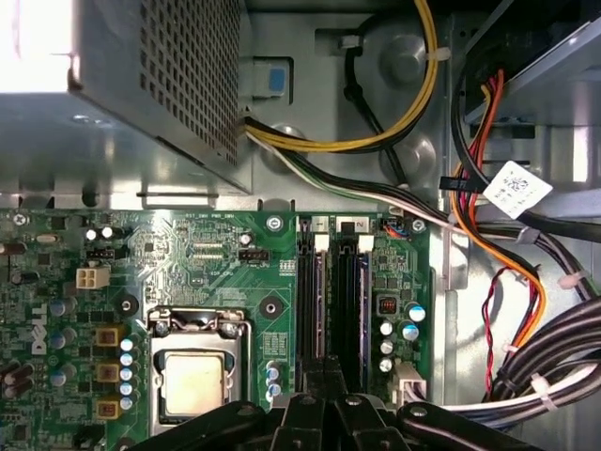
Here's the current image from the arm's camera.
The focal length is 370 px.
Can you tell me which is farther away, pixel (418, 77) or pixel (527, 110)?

pixel (418, 77)

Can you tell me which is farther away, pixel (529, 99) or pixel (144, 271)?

pixel (144, 271)

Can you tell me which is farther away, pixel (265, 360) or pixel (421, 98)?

pixel (265, 360)

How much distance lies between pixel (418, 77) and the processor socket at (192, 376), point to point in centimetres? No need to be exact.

about 19 cm

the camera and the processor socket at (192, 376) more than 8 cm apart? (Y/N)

Y

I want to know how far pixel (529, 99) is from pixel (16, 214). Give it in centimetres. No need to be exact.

about 25 cm

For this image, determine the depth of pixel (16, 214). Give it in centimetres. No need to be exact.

about 19 cm

